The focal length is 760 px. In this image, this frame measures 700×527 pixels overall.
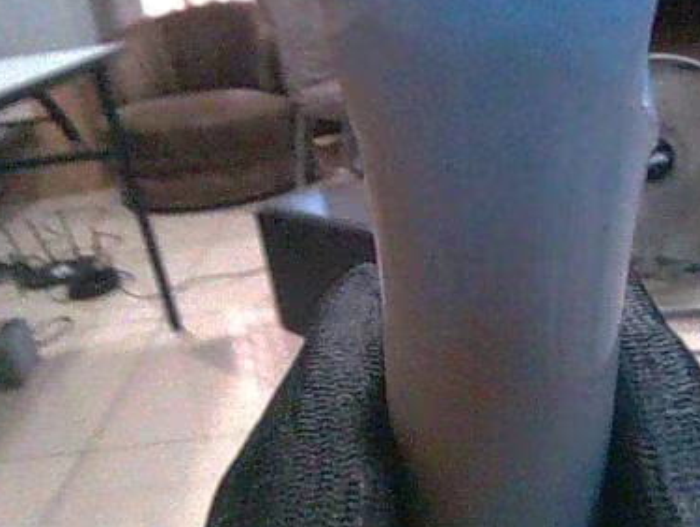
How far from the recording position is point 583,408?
5.7 cm

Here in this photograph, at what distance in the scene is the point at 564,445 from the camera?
5.8cm

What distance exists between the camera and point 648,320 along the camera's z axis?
0.232 ft

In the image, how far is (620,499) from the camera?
6.3 cm

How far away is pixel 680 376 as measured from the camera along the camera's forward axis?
0.066m

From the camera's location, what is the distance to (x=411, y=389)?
0.199ft

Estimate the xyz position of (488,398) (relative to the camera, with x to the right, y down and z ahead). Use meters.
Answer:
(0.010, 0.010, 0.057)

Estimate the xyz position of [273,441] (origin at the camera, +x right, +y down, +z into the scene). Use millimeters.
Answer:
(-6, 14, 63)

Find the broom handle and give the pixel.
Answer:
(503, 174)

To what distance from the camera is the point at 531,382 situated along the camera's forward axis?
0.056 metres

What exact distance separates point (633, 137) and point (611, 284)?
0.012 m

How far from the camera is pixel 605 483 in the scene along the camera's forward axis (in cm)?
6.4
